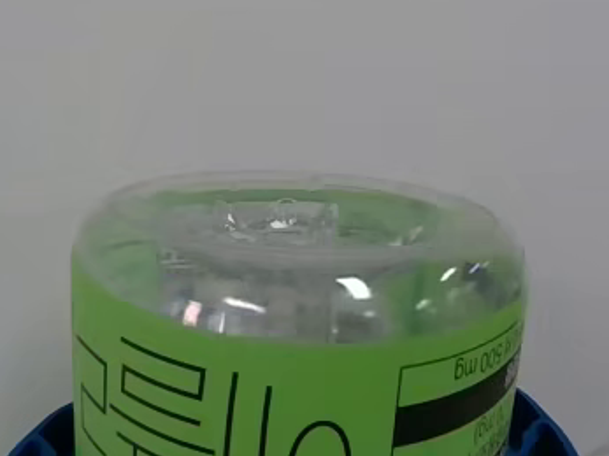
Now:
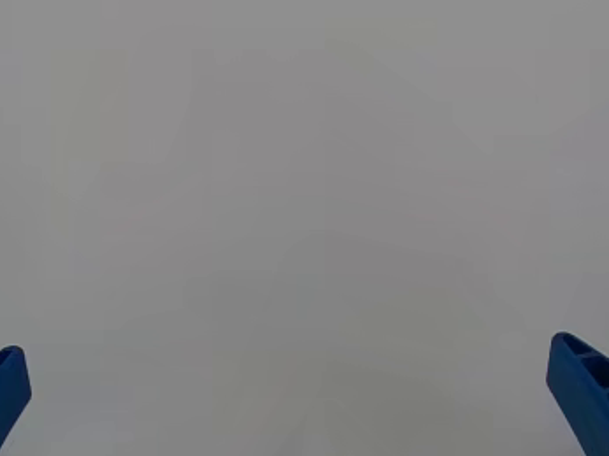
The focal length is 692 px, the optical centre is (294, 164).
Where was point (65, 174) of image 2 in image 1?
out of view
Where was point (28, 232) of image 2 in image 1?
out of view
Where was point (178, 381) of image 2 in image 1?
out of view
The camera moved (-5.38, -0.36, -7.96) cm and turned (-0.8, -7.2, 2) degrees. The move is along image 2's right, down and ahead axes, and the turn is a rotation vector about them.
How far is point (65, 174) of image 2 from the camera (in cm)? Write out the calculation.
Match in image 1: out of view, so can't triangulate
Depth ≈ 23.7 cm
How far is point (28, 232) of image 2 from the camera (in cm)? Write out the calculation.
Match in image 1: out of view, so can't triangulate
Depth ≈ 23.3 cm
